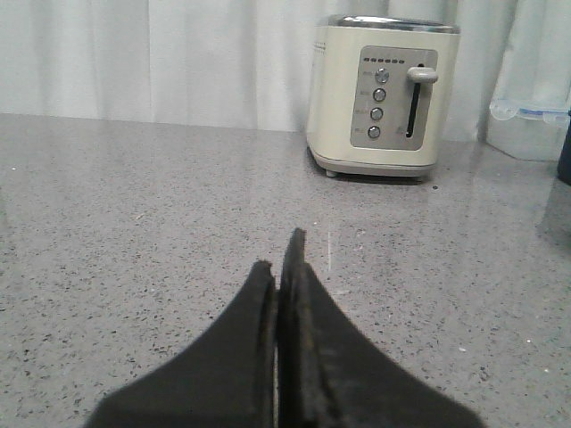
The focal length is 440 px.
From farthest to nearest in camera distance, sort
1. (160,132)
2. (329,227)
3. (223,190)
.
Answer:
(160,132) > (223,190) > (329,227)

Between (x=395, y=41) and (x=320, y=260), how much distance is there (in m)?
0.26

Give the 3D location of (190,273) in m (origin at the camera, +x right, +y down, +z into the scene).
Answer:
(-0.067, 0.054, 0.308)

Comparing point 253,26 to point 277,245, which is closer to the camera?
point 277,245

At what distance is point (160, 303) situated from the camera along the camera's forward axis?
27.4cm

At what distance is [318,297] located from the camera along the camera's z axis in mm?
92

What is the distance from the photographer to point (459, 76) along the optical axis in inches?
28.39

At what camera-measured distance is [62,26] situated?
0.69 metres

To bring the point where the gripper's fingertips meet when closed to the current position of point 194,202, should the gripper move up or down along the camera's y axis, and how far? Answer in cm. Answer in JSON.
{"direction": "up", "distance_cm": 2.6}

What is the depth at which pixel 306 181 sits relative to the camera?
0.51 m

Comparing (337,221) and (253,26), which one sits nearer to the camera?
(337,221)

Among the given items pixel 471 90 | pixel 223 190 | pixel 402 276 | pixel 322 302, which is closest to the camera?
pixel 322 302

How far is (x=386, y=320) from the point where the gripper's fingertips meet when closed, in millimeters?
173

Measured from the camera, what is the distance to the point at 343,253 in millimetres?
348

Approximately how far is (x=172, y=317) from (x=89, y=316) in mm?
48

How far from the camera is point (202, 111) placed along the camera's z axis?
742 millimetres

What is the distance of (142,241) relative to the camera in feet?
1.15

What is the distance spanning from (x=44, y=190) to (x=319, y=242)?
279 mm

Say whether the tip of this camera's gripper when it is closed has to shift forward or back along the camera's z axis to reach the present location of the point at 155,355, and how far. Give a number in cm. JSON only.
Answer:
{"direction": "forward", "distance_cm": 11.6}

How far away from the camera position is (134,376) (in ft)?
0.71

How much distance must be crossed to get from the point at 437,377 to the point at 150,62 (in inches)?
25.31

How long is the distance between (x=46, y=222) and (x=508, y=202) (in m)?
0.46

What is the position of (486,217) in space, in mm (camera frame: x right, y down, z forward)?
(199, 21, 439)

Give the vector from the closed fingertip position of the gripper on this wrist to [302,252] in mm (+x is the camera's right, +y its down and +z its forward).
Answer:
(5, -17, 8)

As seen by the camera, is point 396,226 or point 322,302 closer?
point 322,302

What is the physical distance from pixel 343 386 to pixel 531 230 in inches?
16.45

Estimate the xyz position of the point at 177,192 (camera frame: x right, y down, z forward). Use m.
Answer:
(-0.112, -0.004, 0.453)
